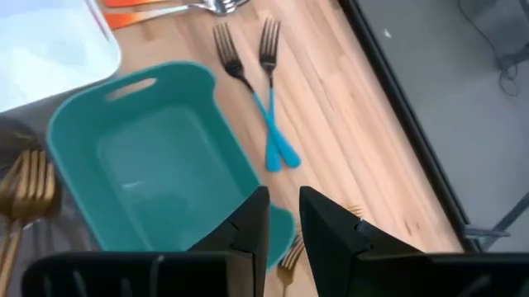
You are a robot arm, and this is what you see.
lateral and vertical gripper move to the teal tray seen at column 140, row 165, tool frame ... left 14 centimeters, down 6 centimeters
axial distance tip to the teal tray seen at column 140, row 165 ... 16 centimeters
